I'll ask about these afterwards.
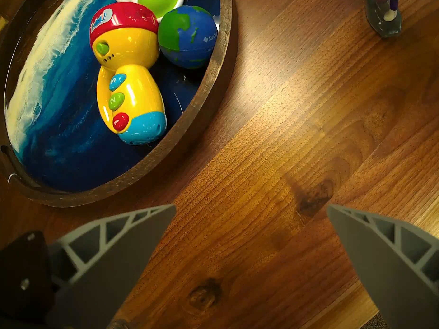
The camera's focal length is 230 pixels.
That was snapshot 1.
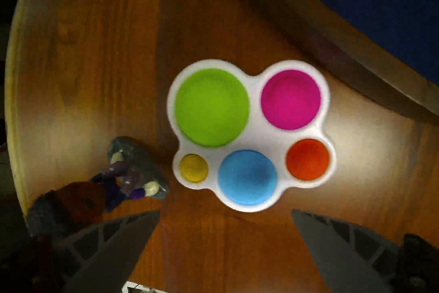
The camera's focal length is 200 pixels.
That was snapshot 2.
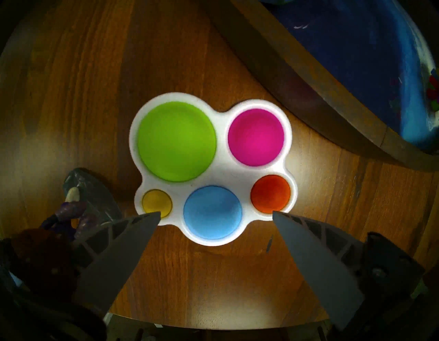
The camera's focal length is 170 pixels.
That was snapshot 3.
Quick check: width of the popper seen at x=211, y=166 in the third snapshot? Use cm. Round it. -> 11 cm
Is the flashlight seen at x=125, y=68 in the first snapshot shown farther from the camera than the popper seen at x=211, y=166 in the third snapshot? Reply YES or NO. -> YES
